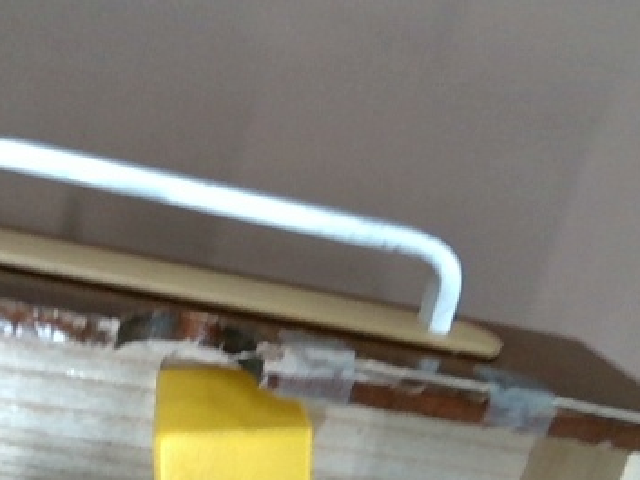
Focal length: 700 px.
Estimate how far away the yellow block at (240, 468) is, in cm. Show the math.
Physical size ≈ 4.8 cm
Endpoints: (153, 468), (312, 468)
Apparent size = 312 - 153 = 159 px
Distance from the camera = focal length · physical size / apparent size = 700 · 4.8 / 159 = 21.1 cm
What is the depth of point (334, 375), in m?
0.191
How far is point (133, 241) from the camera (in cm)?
36.2
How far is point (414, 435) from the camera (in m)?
0.278
